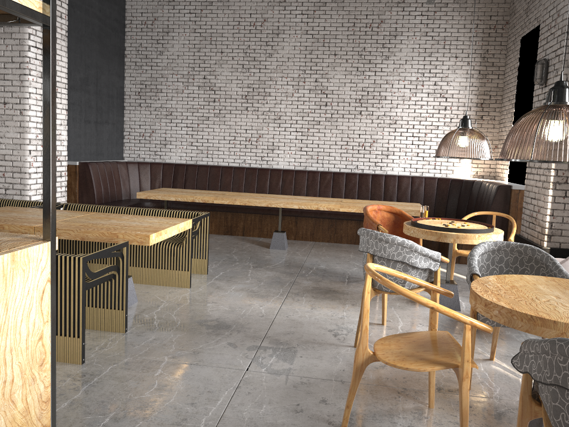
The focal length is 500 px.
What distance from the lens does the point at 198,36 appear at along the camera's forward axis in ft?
30.1

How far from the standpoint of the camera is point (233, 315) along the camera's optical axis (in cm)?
449

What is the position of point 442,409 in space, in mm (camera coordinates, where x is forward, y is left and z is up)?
(2996, -934, -1154)

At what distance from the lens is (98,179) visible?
311 inches

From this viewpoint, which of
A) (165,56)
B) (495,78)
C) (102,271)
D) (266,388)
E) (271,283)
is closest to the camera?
(266,388)

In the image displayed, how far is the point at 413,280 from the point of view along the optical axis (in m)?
2.89

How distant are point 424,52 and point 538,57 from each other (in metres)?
3.07

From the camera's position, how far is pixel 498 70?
27.8 feet

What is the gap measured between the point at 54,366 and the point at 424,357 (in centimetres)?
175

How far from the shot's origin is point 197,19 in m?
9.14

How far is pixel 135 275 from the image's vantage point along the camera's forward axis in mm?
5336

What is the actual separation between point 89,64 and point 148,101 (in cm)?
141

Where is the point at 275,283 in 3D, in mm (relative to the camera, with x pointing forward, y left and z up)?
(5622, 98, -773)

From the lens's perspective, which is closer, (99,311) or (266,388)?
(266,388)

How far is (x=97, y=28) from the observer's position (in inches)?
331

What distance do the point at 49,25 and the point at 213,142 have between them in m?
7.35

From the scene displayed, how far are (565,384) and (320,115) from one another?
25.1ft

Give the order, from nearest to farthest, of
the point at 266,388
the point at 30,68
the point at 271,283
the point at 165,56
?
the point at 266,388 → the point at 271,283 → the point at 30,68 → the point at 165,56

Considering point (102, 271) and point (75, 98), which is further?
point (75, 98)

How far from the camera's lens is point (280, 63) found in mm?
9011

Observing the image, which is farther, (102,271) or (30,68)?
(30,68)

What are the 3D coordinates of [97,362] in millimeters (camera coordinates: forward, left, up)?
(3414, 1254, -998)

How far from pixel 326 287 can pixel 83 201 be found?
4353 millimetres
